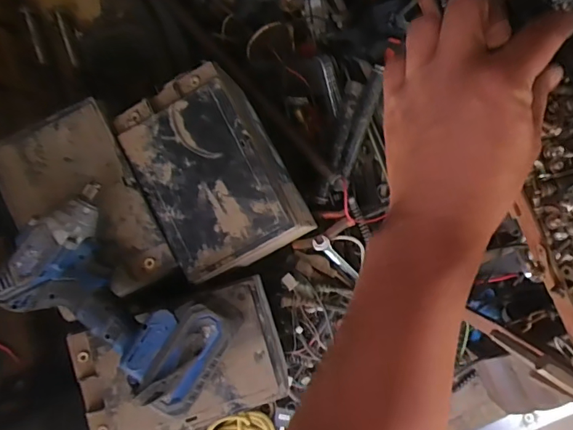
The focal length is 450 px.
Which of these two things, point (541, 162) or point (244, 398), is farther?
point (244, 398)

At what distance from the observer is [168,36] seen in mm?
715

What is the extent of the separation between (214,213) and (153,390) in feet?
0.628

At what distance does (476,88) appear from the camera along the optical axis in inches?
8.30

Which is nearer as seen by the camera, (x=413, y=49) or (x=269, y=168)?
(x=413, y=49)

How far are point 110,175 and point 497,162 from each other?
0.441 m

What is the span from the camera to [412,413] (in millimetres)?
188

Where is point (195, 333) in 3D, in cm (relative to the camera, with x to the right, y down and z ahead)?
(-8.7, 11.4, 44.6)

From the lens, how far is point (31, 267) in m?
0.474

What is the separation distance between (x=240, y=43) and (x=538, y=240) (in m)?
0.552

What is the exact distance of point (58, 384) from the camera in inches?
23.20

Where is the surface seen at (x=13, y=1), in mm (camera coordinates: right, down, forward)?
(-434, -341, 760)

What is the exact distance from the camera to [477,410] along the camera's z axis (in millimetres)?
677

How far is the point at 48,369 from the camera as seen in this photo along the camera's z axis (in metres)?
0.595

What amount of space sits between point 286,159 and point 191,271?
0.721 feet

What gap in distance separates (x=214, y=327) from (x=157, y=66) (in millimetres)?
448

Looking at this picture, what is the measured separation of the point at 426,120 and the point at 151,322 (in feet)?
1.122

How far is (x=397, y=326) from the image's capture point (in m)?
0.194

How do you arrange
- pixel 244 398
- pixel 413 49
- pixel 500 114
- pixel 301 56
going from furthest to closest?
1. pixel 301 56
2. pixel 244 398
3. pixel 413 49
4. pixel 500 114

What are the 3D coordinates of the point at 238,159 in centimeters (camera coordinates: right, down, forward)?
(-5.3, -6.2, 51.7)

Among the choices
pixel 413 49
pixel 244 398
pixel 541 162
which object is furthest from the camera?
pixel 244 398

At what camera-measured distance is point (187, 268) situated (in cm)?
52.7
